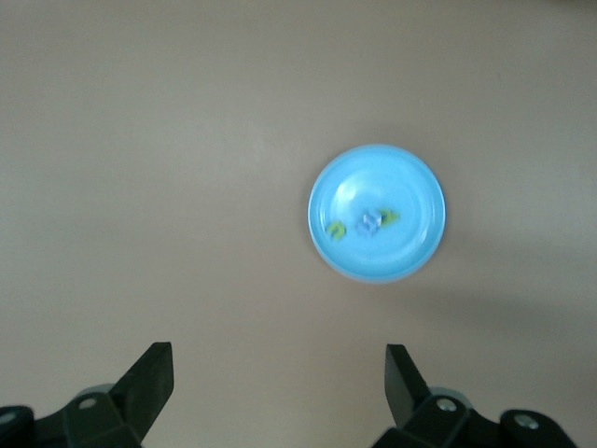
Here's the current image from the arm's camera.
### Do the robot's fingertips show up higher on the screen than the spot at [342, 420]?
yes

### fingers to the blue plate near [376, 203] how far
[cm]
42.0

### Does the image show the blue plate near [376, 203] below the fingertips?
no

